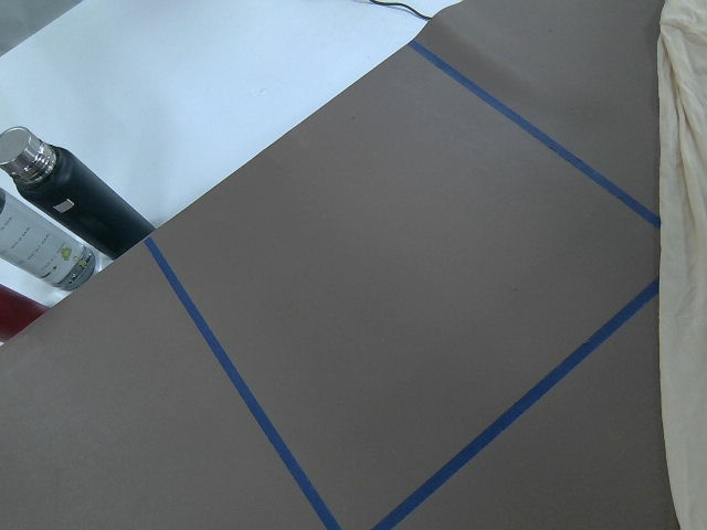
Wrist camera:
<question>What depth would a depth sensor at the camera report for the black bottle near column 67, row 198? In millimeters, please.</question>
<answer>About 556 millimetres.</answer>
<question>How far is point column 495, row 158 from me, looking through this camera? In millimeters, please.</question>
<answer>About 545 millimetres.</answer>
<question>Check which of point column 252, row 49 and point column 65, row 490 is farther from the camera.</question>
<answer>Point column 252, row 49.</answer>
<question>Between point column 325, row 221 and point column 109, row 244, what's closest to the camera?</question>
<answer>Point column 325, row 221.</answer>
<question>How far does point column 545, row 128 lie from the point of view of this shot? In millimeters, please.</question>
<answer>About 548 millimetres.</answer>
